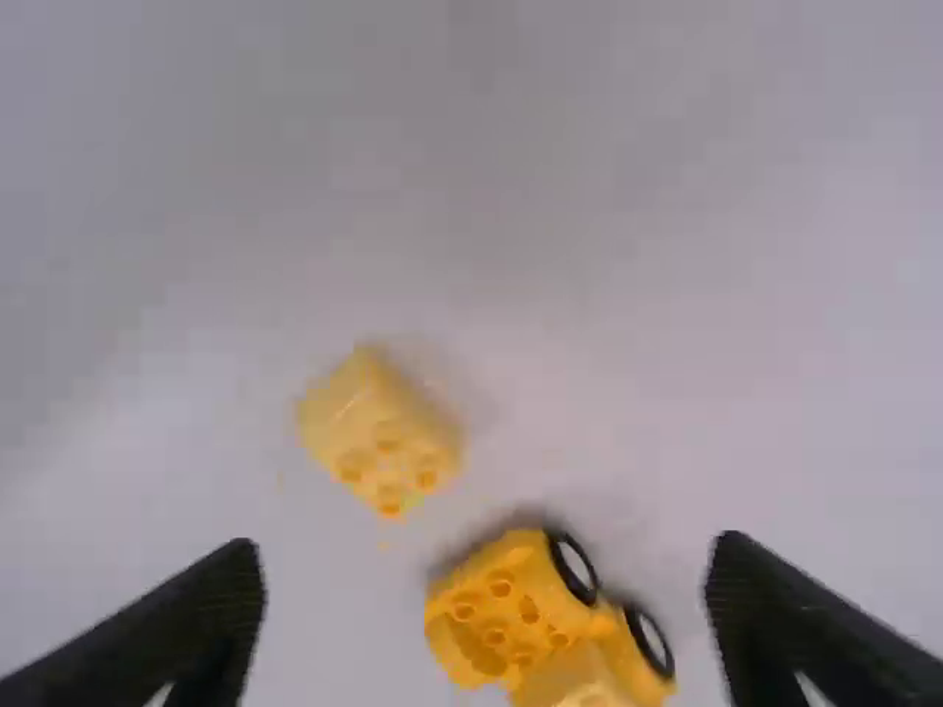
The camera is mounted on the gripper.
<question>would 1 inch of forward travel leave the gripper short of the vehicle</question>
<answer>Yes.</answer>
<question>would 1.2 inches of forward travel leave the gripper short of the small block</question>
<answer>Yes.</answer>
<question>how much to move the arm left or right and up or down so it lines up with the vehicle
Answer in inches. Number only. Count right and up as positive.</question>
<answer>[0.3, -3.3]</answer>
<question>how far left or right do the fingers have to go to be in line with the small block
Answer in inches. Number only. Positive means right.</question>
<answer>-1.2</answer>
